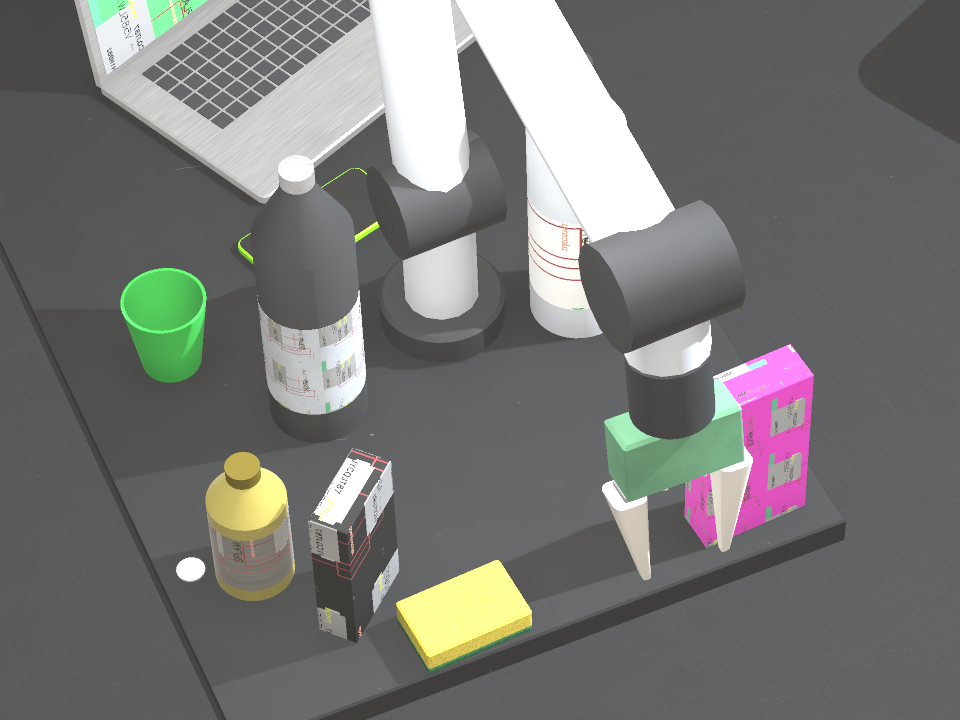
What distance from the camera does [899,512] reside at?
4229mm

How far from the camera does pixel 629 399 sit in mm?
2746

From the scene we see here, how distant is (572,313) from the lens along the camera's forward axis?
10.566ft

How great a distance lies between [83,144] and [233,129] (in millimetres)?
145

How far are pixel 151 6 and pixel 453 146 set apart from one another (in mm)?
505

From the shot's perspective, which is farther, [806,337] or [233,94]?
[806,337]

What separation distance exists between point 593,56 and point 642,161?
2.046 m

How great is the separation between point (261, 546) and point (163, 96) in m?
0.605

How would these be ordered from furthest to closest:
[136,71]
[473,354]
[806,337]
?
[806,337] → [136,71] → [473,354]

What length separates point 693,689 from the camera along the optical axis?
13.371ft

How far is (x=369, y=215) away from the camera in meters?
3.339

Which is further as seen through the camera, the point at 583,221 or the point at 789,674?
the point at 789,674

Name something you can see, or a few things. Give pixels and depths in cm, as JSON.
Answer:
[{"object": "cup", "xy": [166, 322], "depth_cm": 324.3}, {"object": "box", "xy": [354, 545], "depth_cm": 294.6}]

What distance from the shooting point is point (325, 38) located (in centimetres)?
348.4

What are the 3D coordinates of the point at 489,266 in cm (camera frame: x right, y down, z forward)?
(0.9, -8.5, 325.8)

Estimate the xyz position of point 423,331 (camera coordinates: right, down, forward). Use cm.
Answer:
(-5.1, -2.6, 321.1)

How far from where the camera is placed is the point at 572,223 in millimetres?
3127

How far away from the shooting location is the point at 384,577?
10.007ft
